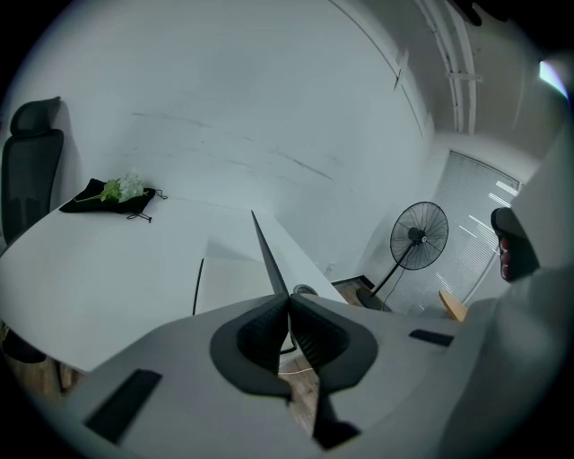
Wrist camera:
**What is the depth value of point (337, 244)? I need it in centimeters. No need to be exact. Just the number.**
114

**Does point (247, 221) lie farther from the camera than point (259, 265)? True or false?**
true

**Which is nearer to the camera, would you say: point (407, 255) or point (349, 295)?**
point (407, 255)

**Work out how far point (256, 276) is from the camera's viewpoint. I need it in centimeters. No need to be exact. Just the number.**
30

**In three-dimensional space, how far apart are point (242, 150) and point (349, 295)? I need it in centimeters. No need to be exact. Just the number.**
185

